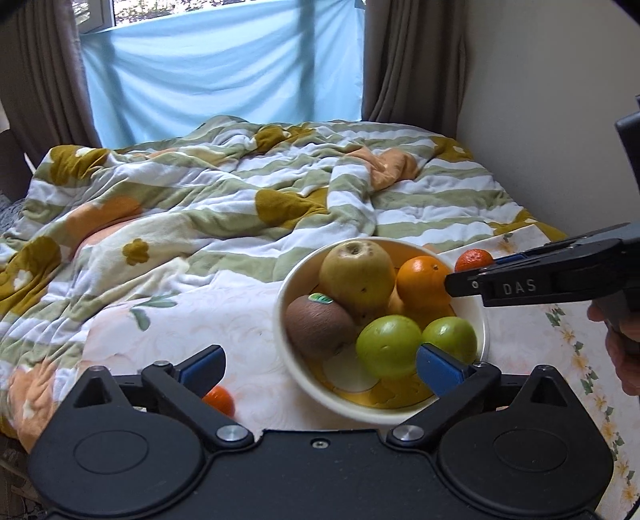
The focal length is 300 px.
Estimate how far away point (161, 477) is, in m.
0.042
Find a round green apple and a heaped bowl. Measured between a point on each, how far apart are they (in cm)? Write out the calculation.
Round green apple: at (387, 345), depth ≈ 21.6 cm
Heaped bowl: at (301, 282), depth ≈ 28.8 cm
Gap across the image ≈ 8.3 cm
Depth gap = 28.8 - 21.6 = 7.2 cm
Total distance = √(gap across the image² + depth gap²) = √(8.3² + 7.2²) = 11.0 cm
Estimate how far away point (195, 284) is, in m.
0.556
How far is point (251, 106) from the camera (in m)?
1.199
